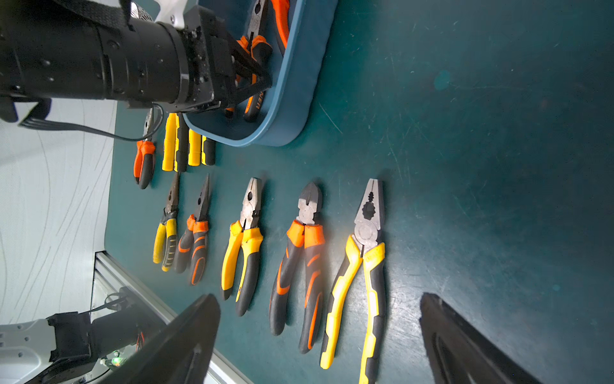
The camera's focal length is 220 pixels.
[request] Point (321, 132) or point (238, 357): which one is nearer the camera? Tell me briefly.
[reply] Point (321, 132), it seems.
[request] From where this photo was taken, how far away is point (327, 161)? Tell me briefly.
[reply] Roughly 231mm from the viewpoint.
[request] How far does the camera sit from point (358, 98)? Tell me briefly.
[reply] 215mm or so.
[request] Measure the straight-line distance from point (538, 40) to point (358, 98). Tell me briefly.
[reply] Estimated: 130mm.
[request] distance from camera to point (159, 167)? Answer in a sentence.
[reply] It's roughly 429mm from the lens.
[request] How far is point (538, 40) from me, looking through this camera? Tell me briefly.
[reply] Approximately 149mm.
